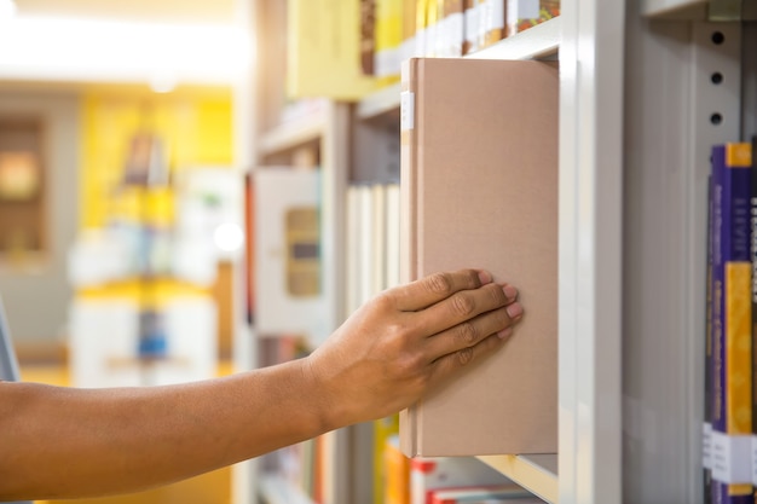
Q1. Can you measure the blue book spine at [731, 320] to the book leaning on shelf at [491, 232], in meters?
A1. 0.217 m.

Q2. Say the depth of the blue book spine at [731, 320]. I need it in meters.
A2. 1.040 m.

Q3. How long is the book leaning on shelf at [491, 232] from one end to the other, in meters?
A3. 0.307 m.

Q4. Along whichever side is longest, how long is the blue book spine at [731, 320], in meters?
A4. 0.248 m.

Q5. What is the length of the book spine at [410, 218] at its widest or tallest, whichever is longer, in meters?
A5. 0.309 m.

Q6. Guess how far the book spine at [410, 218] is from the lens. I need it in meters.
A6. 1.170 m.

